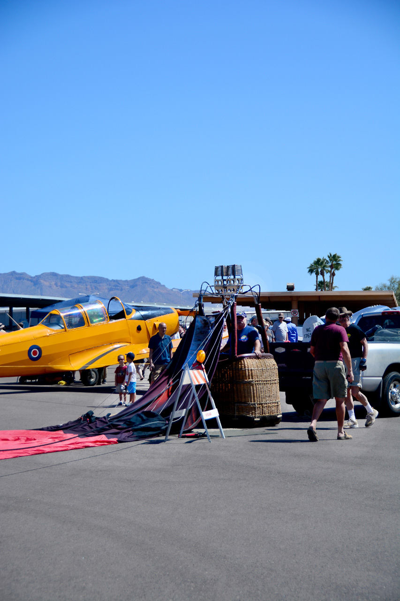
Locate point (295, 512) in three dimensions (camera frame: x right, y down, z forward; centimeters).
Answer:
(77, 170, 436)

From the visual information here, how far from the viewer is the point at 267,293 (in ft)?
109

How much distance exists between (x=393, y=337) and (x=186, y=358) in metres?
4.79

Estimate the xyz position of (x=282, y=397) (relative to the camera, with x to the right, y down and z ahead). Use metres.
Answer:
(2.09, 2.47, 13.84)

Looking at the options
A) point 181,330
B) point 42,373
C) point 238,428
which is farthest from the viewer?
point 181,330

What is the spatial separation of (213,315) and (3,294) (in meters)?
35.3

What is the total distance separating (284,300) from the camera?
1353 inches

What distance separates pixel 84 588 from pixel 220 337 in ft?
18.8

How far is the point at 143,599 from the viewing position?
2979mm

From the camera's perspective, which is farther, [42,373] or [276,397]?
[42,373]

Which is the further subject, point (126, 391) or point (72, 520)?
point (126, 391)

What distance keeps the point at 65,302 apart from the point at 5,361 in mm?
2400

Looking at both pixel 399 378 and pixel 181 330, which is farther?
pixel 181 330

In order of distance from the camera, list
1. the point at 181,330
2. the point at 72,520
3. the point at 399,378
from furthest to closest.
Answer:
the point at 181,330 > the point at 399,378 > the point at 72,520

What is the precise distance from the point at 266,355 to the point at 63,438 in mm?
3341

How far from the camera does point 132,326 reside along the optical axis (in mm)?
16062

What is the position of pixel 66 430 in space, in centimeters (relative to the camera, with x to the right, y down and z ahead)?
(-198, 194, 807)

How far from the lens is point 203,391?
8.23m

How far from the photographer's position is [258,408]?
8.28m

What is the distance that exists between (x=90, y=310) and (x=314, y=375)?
29.8 ft

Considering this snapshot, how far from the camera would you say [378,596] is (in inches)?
118

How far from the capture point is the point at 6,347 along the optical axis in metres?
14.1

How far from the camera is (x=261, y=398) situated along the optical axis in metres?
8.29
